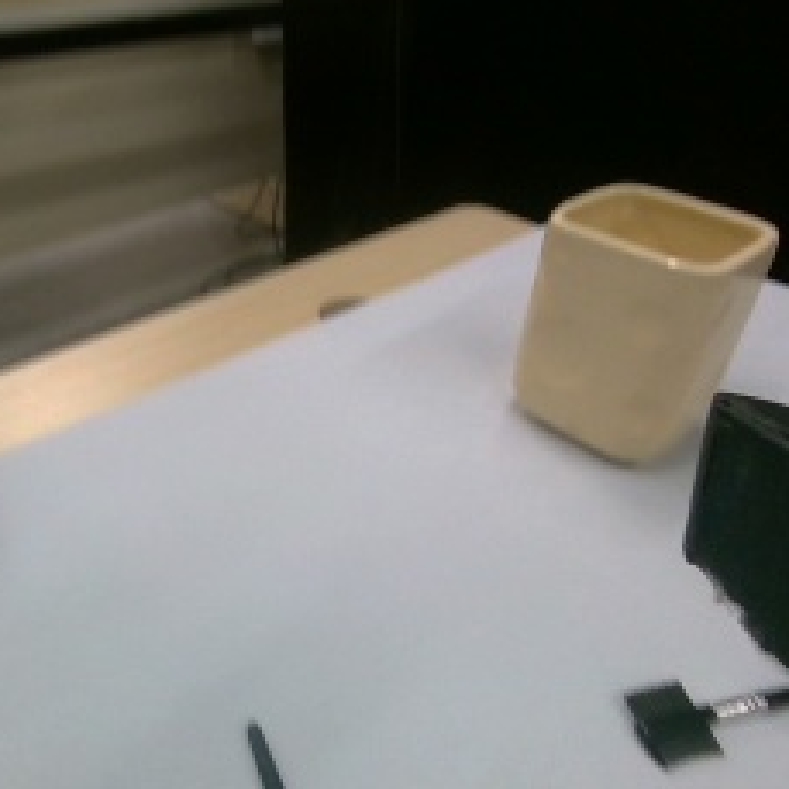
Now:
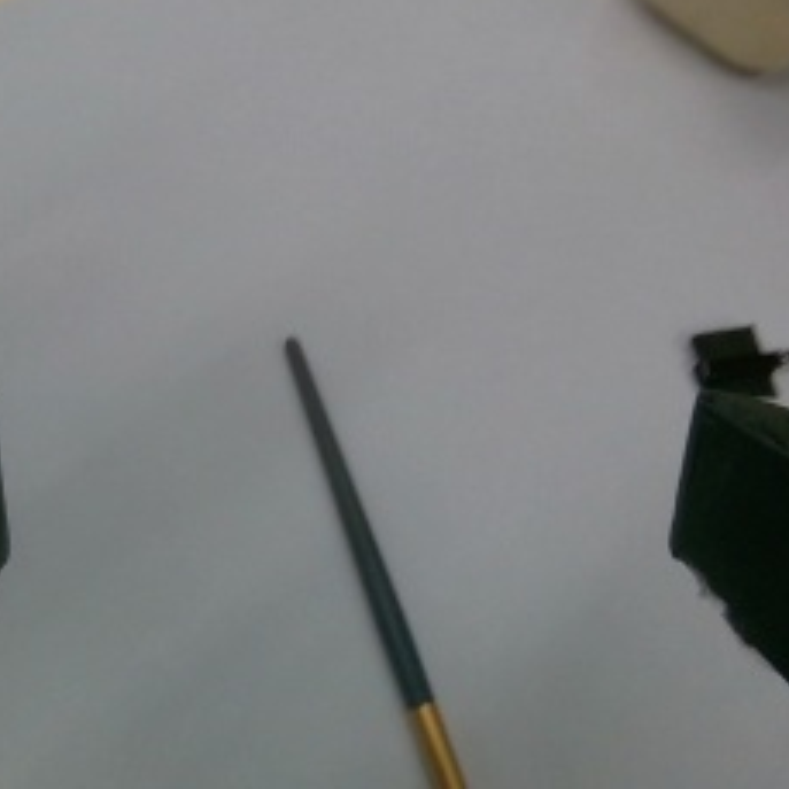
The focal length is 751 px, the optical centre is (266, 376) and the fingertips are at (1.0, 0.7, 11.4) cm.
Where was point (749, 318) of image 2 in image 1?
[672, 676]
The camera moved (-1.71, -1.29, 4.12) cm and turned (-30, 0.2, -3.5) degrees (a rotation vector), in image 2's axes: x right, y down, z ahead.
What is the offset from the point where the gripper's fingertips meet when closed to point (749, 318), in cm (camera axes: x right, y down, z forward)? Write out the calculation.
Match in image 1: (672, 676)
Lens distortion: small
Without the rotation = (672, 676) rotated by (30, -0.2, 3.5) degrees = (635, 290)
Parallax in x = 635 - 749 = -114 px
Pixels from centre = 635 - 266 = 369 px
Depth = (focal length * move right - pixels from centre * move ahead) / parallax = (751 * (-1.71) - 369 * 4.12) / (-114) = (-1284.21 - 1520.28) / (-114) = -2804.49 / (-114) = 24.6 cm
Right of the camera ≈ 16.0 cm
Down from the camera ≈ -1.9 cm
From the fingertips = (right, down, depth) - fingertips = (16.0, -1.9, 24.6) - (1.0, 0.7, 11.4) = (15.0, -2.6, 13.2) cm
If I closed now, would that point be between the fingertips? no
